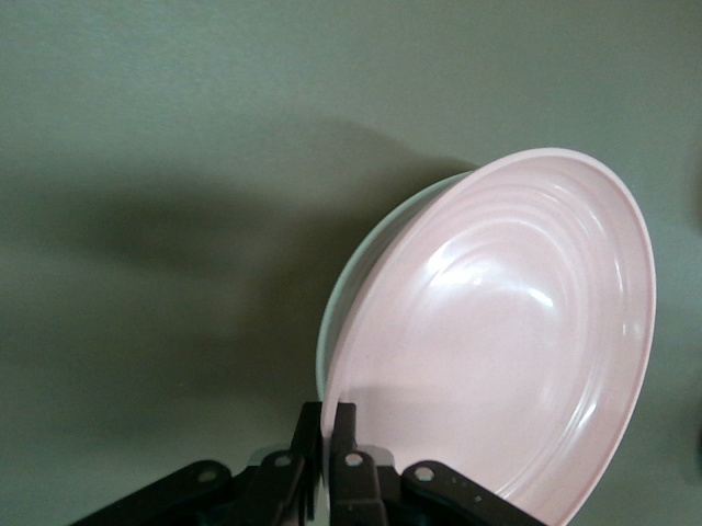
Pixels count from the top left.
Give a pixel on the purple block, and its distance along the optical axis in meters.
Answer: I can't tell, because I don't see any purple block.
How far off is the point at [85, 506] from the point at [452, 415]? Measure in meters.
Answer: 0.189 m.
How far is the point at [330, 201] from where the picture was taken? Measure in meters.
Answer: 0.214 m.
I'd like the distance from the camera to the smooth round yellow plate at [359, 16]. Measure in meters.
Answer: I can't find the smooth round yellow plate in this picture.
